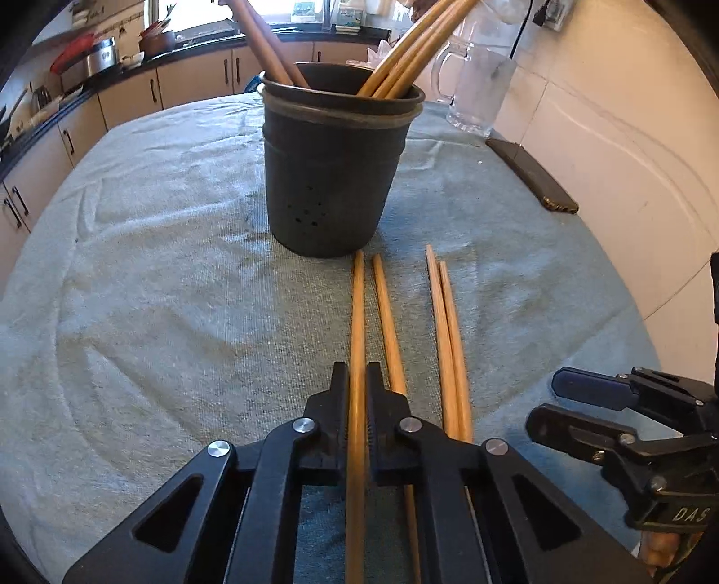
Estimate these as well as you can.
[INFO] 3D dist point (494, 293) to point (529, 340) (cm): 4.1
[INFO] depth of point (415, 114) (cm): 10.6
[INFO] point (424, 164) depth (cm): 25.4
